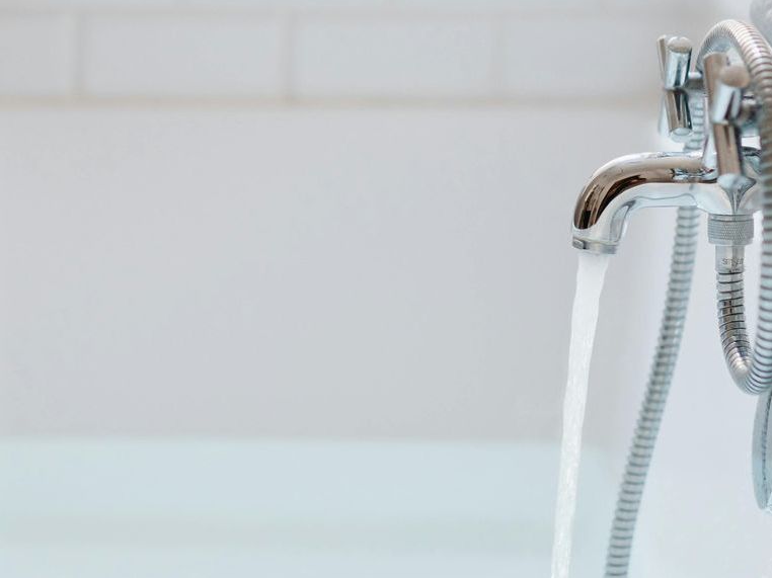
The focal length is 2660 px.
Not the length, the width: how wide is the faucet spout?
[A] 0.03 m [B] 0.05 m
A
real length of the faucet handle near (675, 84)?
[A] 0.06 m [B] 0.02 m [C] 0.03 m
A
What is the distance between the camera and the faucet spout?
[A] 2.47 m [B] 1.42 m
B
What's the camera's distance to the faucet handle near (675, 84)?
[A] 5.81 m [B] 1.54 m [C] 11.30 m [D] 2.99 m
B
